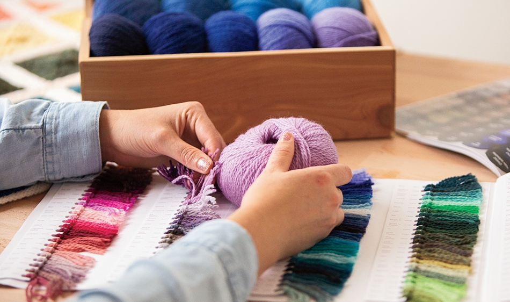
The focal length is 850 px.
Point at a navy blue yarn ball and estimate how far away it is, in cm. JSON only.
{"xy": [175, 33], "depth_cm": 95.5}
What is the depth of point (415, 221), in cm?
77.2
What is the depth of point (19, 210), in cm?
81.9
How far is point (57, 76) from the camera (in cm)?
116.1
